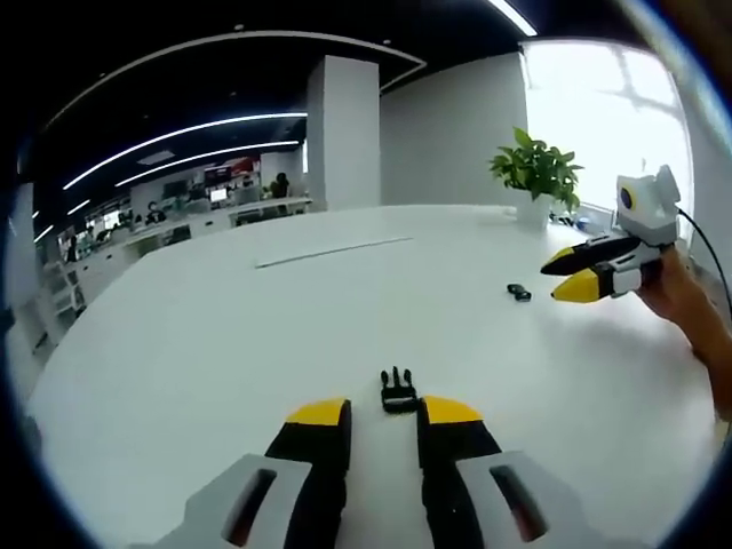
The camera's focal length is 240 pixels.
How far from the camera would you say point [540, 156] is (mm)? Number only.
602

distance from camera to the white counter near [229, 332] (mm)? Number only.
176

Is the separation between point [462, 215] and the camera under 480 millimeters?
Nope

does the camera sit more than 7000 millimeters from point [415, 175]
Nope

